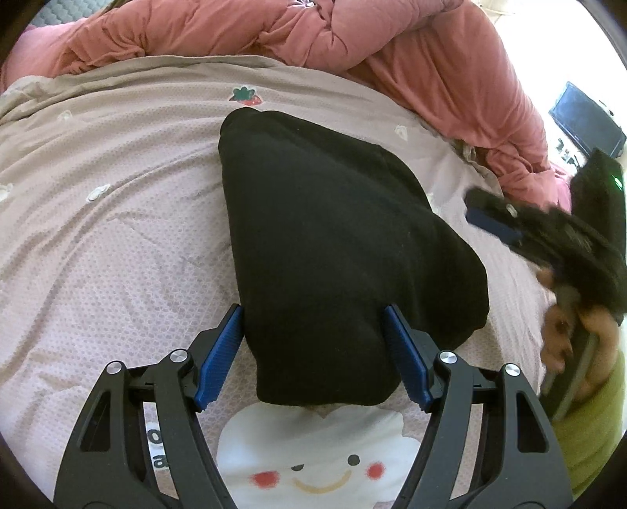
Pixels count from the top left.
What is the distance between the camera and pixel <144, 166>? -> 0.181 m.
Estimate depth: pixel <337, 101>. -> 0.379 m.
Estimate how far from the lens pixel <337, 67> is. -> 0.368 m.
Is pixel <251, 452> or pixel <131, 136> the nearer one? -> Pixel <251, 452>.
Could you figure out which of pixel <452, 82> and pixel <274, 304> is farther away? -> Pixel <452, 82>.
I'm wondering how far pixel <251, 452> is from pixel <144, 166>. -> 0.244 m.
